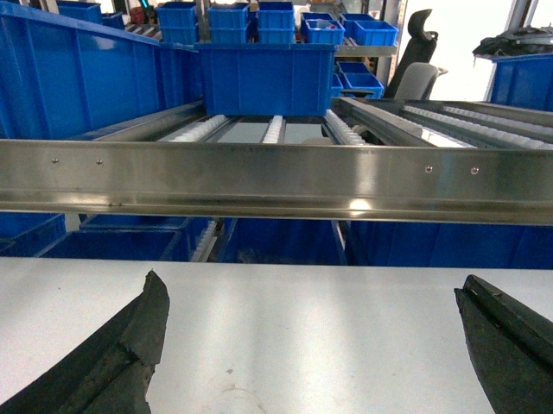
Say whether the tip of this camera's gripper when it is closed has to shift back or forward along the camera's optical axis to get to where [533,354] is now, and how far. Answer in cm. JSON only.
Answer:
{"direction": "back", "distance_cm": 2.6}

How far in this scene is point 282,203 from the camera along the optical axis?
17.95 inches

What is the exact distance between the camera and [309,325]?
1.357 ft

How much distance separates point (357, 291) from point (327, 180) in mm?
154

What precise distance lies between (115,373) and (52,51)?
534 millimetres

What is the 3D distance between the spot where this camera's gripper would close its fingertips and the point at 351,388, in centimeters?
29.4

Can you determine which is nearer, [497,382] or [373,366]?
[497,382]

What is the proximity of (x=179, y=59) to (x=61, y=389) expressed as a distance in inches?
37.21

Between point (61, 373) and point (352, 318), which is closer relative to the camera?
point (61, 373)

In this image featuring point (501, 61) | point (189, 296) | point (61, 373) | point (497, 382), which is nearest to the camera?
point (61, 373)

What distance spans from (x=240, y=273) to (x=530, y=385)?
0.436m

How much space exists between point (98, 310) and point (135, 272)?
2.97 inches

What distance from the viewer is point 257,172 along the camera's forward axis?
43.8cm

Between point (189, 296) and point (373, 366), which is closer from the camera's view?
point (373, 366)

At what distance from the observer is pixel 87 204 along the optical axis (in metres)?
0.458

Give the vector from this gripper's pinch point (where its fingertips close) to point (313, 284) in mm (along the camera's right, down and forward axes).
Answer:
(31, 76, 375)

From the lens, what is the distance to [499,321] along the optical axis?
8.3 cm

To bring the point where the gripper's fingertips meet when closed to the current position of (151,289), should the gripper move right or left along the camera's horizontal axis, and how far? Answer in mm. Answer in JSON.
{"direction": "left", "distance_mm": 43}

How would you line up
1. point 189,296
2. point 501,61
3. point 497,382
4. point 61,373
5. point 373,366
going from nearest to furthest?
1. point 61,373
2. point 497,382
3. point 373,366
4. point 189,296
5. point 501,61

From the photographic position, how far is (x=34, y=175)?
17.34 inches

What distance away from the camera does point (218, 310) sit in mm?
431

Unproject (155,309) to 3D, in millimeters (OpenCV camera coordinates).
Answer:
(-32, 25, 87)

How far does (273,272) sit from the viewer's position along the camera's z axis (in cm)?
49.5

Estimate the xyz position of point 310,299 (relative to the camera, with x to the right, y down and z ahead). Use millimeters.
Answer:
(34, 114, 450)

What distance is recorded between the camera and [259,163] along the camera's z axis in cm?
43.3

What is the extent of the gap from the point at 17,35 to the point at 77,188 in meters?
0.185

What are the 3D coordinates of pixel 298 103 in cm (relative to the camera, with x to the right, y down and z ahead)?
(3.6, -27.8, 87.8)
